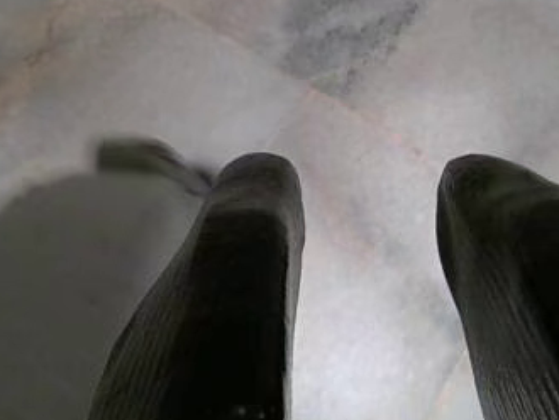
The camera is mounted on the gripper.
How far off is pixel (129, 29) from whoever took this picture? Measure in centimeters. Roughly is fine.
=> 62
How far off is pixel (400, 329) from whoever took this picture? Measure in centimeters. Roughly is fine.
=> 66
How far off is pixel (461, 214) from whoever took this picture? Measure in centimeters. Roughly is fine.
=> 9
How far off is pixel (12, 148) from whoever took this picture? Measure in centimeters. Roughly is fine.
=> 62
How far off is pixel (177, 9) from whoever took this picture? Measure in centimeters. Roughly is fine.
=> 62
